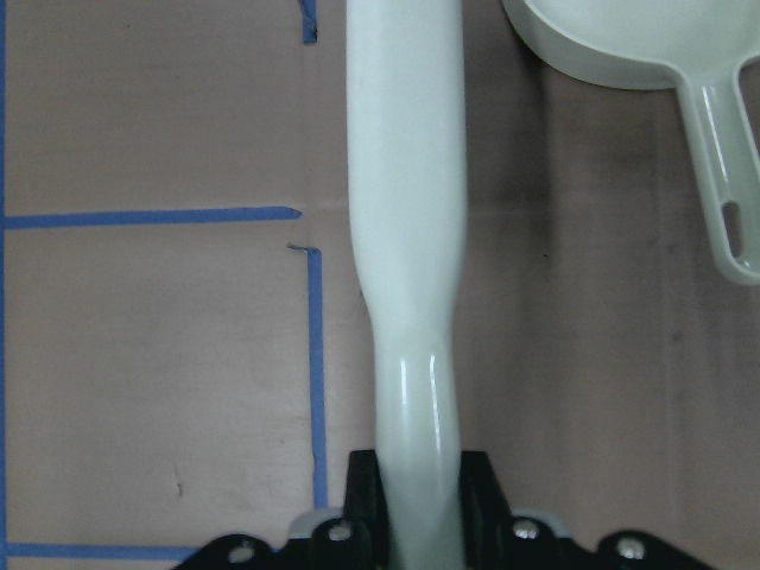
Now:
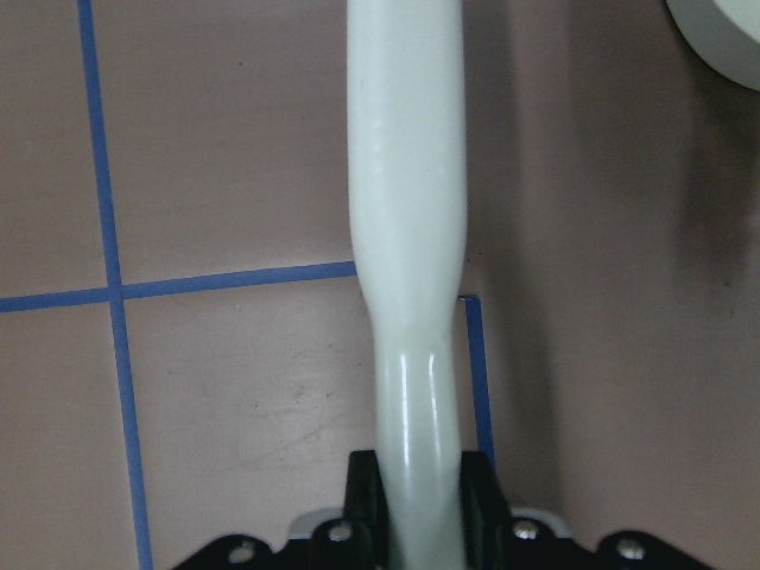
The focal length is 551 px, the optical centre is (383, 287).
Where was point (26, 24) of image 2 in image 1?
out of view
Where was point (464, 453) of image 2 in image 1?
on the gripper
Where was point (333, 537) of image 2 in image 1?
on the gripper
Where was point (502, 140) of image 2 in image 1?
hidden
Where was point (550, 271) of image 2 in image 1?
hidden
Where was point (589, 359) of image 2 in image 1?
hidden
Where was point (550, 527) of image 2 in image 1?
on the gripper
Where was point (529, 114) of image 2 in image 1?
hidden
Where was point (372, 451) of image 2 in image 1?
on the gripper
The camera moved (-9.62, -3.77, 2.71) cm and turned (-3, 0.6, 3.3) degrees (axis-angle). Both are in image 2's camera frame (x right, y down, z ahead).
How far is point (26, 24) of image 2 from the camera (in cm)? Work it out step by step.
In image 1: out of view, so can't triangulate
Depth: about 37.5 cm
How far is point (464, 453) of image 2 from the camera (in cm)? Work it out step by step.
In image 1: it moves with the camera, so can't triangulate
Depth: about 15.6 cm
